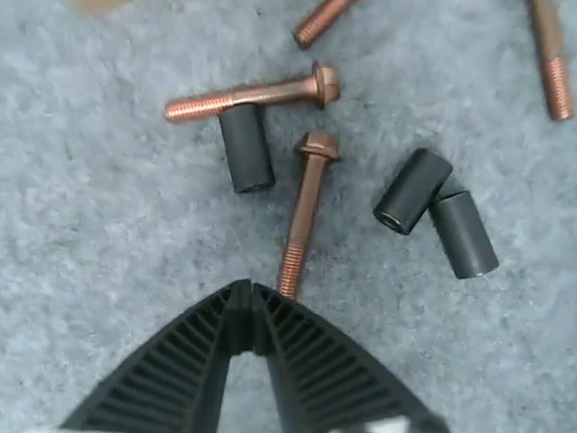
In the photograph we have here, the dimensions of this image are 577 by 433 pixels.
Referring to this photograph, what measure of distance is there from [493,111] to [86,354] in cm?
18.1

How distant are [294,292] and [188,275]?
4.1 centimetres

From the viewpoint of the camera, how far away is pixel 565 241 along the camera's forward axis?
0.193m

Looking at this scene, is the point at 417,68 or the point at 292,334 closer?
the point at 292,334

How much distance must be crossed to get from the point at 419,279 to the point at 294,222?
0.058 meters

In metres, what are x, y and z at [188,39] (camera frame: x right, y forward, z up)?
(-0.037, 0.172, 0.066)

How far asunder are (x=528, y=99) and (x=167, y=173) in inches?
5.58

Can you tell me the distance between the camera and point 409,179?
17.6 cm

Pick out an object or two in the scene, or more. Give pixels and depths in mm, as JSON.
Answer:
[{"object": "copper bolt", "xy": [304, 216], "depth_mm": 175}, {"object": "black sleeve", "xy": [246, 148], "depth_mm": 167}]

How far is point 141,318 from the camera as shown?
0.581ft

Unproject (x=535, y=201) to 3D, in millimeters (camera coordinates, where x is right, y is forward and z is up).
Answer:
(98, 189, 6)

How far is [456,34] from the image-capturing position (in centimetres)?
17.6

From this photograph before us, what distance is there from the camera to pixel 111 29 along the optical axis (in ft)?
0.552

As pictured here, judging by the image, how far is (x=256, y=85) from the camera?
17.2cm

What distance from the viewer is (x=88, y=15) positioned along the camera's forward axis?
16.7cm

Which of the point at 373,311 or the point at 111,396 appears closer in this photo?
the point at 111,396

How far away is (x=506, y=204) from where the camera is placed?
0.187 metres
